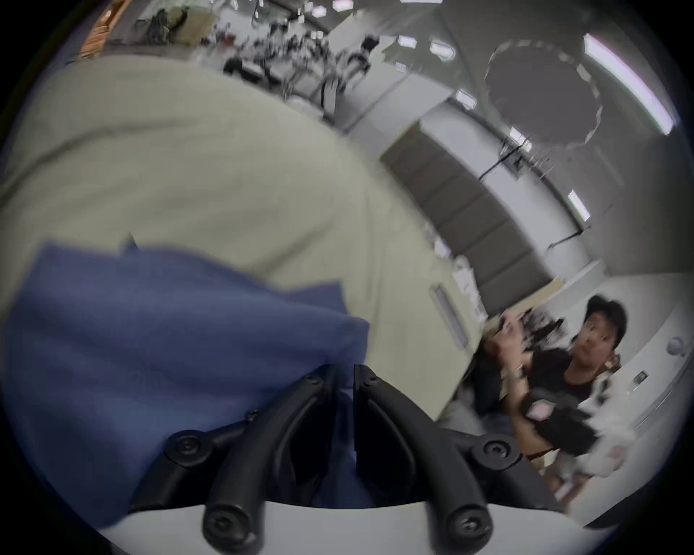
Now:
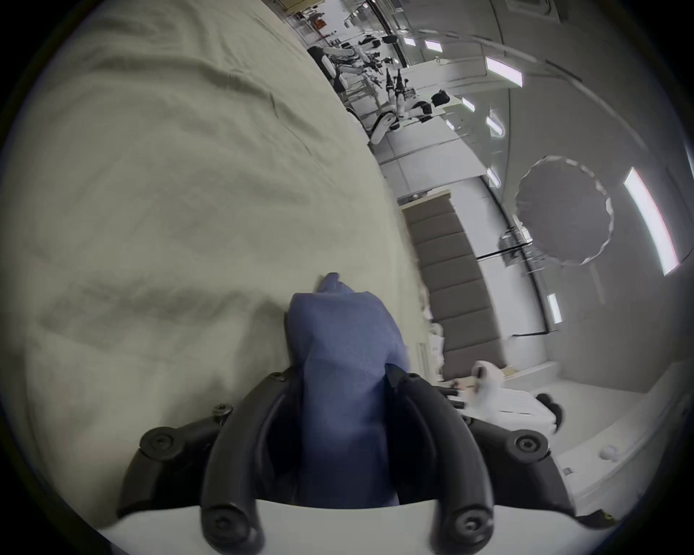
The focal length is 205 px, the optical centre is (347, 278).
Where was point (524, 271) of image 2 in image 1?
[535, 178]
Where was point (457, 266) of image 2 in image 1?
[456, 189]
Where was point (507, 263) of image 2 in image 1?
[516, 176]
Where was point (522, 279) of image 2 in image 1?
[536, 186]
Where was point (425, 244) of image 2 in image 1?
[415, 181]
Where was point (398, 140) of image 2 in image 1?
[355, 100]
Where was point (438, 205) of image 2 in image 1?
[413, 138]
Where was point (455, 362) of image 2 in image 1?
[498, 291]
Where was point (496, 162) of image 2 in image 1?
[462, 82]
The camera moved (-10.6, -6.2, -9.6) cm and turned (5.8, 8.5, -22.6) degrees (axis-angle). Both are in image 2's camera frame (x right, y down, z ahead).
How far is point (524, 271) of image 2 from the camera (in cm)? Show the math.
Same point in image 1: (535, 178)
Lens distortion: too large to triangulate
Depth ≈ 485.1 cm
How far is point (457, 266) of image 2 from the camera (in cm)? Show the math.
Same point in image 1: (456, 189)
Lens distortion: too large to triangulate
Depth ≈ 102.4 cm
